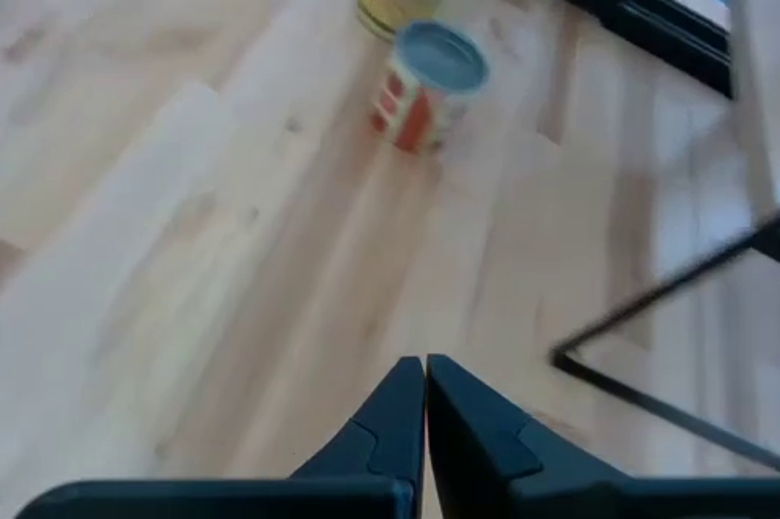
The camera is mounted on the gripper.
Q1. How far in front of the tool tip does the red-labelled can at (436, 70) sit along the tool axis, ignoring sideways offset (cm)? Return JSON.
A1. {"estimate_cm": 24.4}

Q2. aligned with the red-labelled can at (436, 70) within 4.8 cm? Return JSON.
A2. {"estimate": false}

